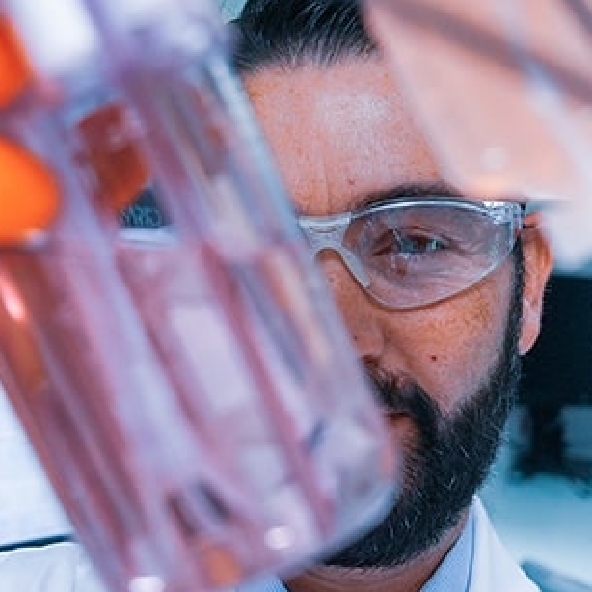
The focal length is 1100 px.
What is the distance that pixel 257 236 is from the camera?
1.13 feet

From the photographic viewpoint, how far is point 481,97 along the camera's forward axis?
1.04 ft

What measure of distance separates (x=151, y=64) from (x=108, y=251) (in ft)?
0.23

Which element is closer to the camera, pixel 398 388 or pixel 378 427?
pixel 378 427

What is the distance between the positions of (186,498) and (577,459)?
3010mm

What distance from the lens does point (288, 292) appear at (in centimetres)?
35

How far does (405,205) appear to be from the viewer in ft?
2.62

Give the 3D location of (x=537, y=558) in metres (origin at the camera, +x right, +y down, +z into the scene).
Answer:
(0.53, 0.58, 2.42)

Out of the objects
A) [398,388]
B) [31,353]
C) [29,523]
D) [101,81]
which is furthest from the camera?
[29,523]

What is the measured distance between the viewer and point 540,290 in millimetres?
1013

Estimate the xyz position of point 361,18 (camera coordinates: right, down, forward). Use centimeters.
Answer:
(5, -22, 88)

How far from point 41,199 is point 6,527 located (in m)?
1.05

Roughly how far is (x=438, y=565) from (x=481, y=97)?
0.68 m

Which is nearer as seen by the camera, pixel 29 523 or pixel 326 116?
pixel 326 116

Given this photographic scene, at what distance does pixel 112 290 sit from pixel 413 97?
11 centimetres

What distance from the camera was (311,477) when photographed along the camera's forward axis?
0.35m

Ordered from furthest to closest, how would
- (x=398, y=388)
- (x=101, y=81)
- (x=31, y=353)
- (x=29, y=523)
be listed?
1. (x=29, y=523)
2. (x=398, y=388)
3. (x=31, y=353)
4. (x=101, y=81)

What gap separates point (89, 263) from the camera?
352mm

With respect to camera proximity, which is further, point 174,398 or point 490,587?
point 490,587

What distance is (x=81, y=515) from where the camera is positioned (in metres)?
0.36

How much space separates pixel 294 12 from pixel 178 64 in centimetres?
64

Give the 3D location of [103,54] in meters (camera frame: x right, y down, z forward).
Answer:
(-0.05, -0.06, 0.29)

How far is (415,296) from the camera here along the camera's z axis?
80cm
